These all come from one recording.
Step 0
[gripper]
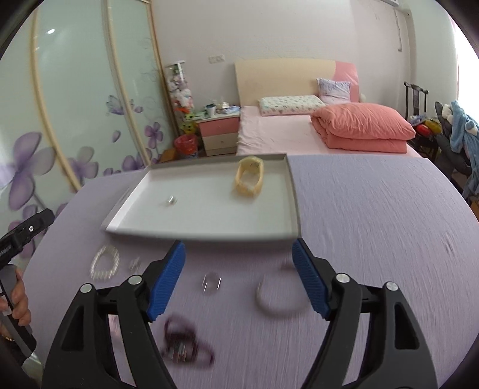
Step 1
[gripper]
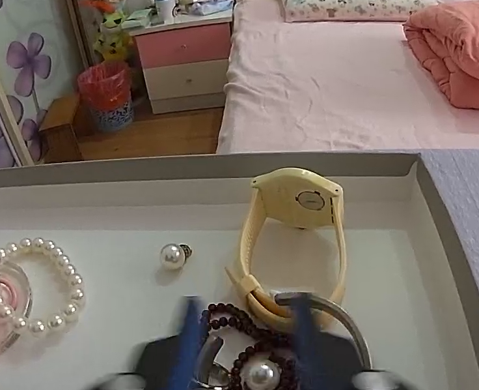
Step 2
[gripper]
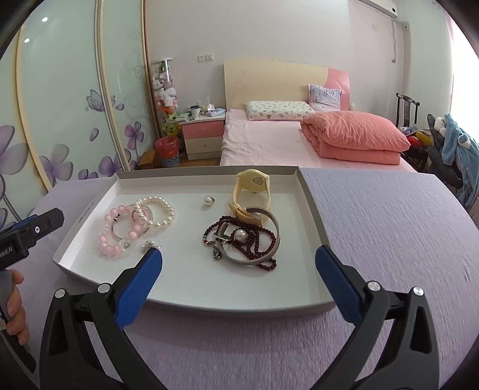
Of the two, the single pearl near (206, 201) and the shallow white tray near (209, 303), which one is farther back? single pearl
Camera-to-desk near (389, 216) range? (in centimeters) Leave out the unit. 21.4
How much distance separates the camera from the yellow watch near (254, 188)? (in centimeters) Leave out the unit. 26.0
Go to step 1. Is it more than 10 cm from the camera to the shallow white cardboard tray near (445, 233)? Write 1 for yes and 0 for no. 1
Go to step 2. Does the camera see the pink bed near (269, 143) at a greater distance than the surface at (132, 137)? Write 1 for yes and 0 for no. 0
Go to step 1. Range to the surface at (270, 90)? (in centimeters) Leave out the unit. 103.5
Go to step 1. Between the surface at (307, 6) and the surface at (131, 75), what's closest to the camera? surface at (307, 6)
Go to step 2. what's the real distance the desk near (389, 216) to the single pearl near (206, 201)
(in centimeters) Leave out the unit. 27.9
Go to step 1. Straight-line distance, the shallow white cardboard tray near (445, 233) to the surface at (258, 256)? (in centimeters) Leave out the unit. 9.3
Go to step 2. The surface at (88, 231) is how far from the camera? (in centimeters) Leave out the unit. 20.8
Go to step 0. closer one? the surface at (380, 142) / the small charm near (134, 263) small charm near (134, 263)
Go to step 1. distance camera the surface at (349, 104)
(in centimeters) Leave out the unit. 93.5
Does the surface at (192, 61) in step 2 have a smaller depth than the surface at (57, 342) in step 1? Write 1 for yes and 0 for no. 0
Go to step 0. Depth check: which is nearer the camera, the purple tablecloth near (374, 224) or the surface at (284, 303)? surface at (284, 303)
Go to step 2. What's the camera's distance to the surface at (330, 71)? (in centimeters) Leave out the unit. 157.6
